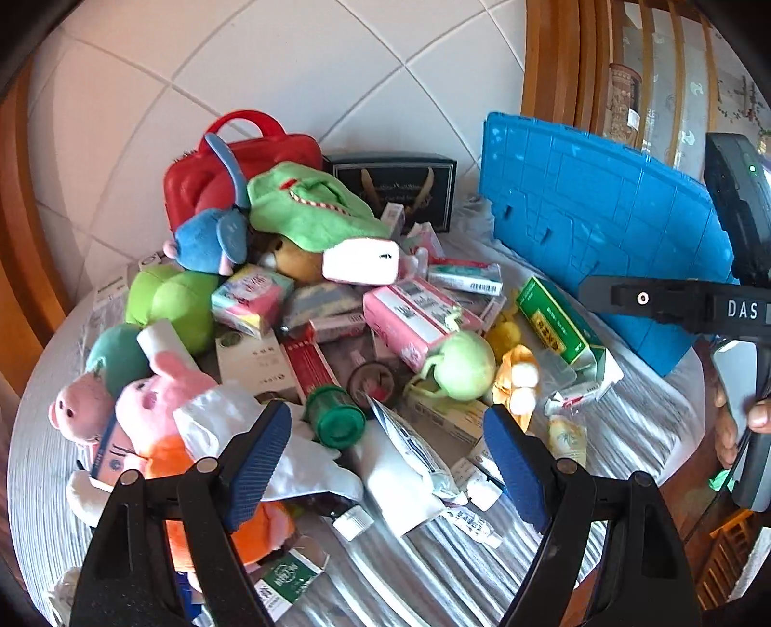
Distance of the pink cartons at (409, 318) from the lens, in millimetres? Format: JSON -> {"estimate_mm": 305}
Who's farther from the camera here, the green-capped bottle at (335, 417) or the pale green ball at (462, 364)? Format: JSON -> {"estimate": "pale green ball"}
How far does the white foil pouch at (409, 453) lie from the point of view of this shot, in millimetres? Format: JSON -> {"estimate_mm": 199}
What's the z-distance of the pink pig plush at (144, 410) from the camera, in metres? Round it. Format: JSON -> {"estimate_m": 0.17}
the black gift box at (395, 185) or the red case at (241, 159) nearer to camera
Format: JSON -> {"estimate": "red case"}
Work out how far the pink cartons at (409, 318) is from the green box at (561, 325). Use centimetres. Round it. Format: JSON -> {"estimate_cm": 21}
